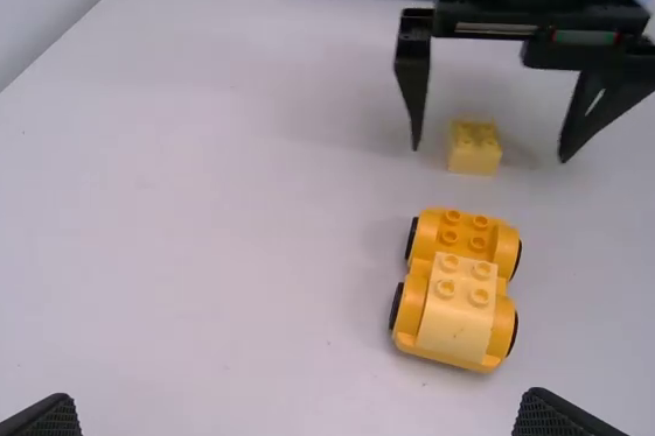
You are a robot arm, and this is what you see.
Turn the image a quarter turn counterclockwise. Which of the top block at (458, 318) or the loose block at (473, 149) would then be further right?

The top block.

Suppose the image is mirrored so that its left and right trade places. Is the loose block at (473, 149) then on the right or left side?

Left.

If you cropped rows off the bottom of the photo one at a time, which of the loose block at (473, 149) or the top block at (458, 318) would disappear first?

The top block.

